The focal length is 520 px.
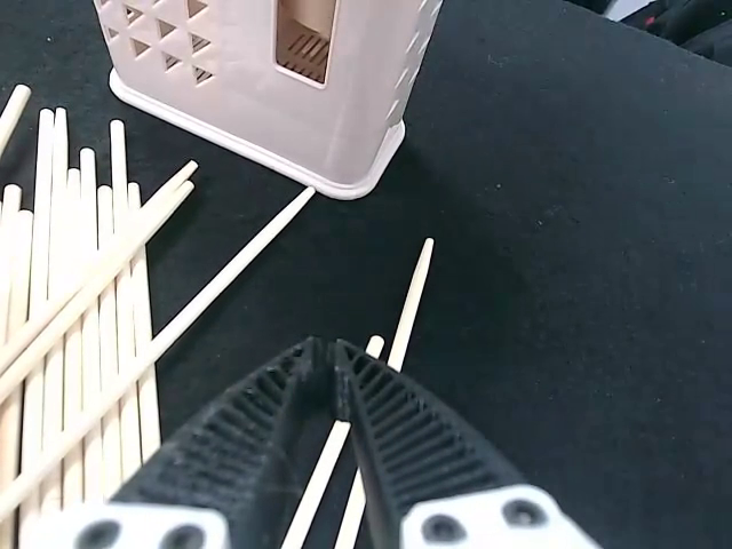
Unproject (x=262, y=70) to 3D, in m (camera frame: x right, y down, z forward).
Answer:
(-0.036, -0.073, 0.193)

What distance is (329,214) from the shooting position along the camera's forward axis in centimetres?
22.4

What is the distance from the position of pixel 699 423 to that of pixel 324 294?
15.4 centimetres

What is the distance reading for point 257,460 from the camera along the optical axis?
9.1cm

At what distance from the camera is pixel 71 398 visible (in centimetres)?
17.3

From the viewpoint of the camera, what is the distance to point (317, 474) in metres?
0.17

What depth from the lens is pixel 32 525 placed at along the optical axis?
15.4 cm

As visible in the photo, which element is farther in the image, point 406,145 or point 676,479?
point 406,145

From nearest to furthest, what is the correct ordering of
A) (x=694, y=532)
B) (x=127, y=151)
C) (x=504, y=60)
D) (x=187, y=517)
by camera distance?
(x=187, y=517) → (x=694, y=532) → (x=127, y=151) → (x=504, y=60)

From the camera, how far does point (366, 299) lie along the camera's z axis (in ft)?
0.68

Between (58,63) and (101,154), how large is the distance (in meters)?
0.06

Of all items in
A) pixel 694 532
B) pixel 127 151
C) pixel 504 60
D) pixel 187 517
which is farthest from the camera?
pixel 504 60

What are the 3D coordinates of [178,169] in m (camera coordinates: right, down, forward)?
(-0.078, -0.042, 0.224)

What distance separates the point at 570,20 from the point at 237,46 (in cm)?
23.4

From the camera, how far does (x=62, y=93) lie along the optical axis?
233 millimetres

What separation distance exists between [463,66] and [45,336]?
23.8cm

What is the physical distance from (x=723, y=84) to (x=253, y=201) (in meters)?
0.30

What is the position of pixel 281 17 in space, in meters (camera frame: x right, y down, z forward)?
(-0.026, -0.084, 0.176)

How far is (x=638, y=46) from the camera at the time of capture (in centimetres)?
32.4

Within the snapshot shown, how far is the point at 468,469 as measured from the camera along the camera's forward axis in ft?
0.29

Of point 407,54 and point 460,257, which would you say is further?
point 460,257

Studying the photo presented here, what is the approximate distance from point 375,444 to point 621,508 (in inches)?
5.27

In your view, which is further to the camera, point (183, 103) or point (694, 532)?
point (183, 103)
